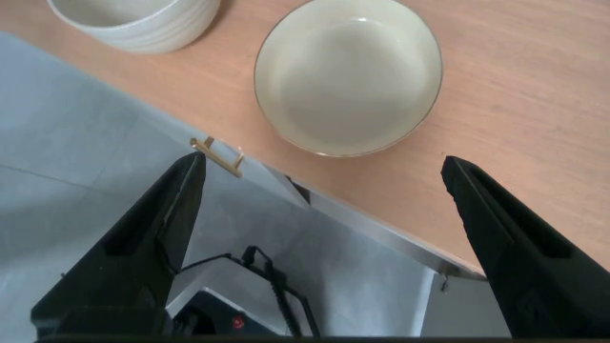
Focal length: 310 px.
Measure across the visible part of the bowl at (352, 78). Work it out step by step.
Actual size ~ 14.9 cm
Endpoints: (254, 78), (441, 78)
Size in the image = 441 - 254 = 187 px
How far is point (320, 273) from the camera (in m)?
0.998
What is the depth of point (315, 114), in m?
0.272
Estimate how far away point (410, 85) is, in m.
0.257
